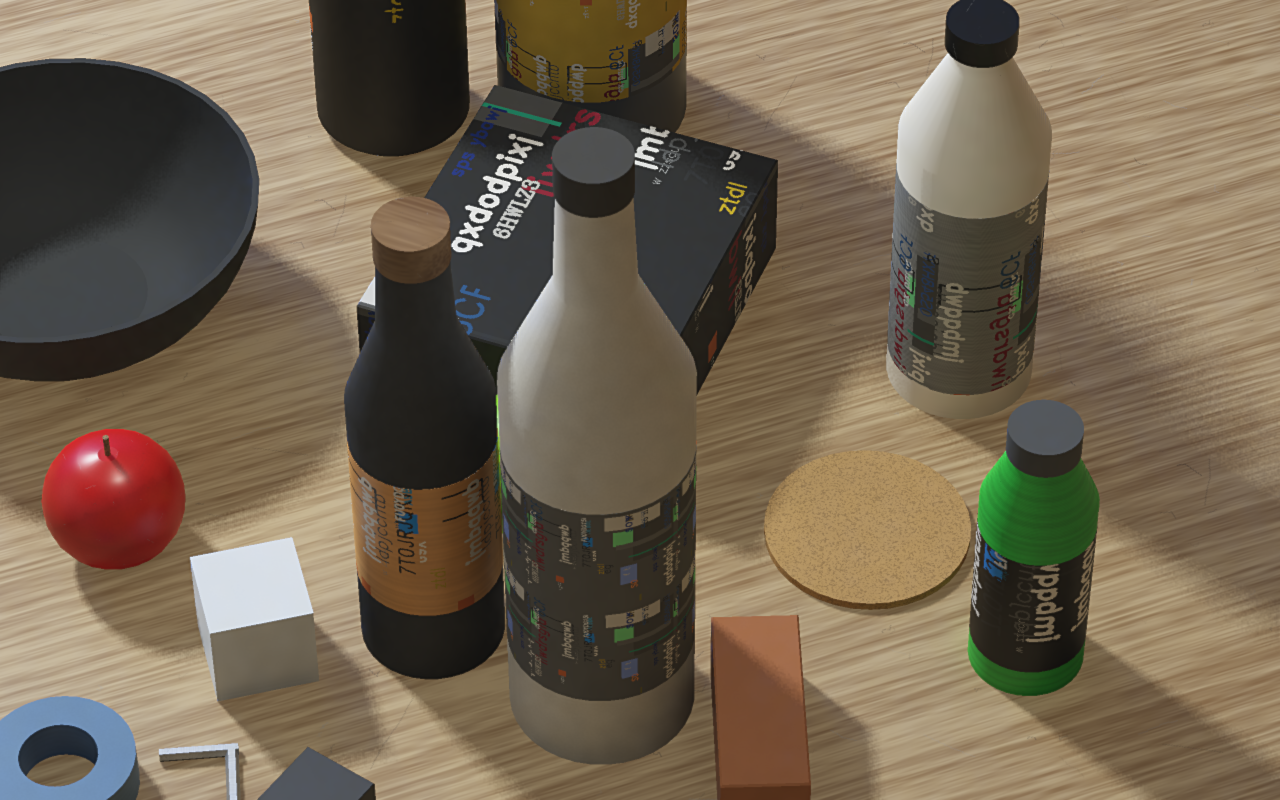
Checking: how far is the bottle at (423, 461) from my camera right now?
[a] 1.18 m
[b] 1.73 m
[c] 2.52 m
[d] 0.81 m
b
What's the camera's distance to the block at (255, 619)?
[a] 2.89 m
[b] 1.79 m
b
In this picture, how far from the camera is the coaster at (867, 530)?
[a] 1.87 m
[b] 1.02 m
a
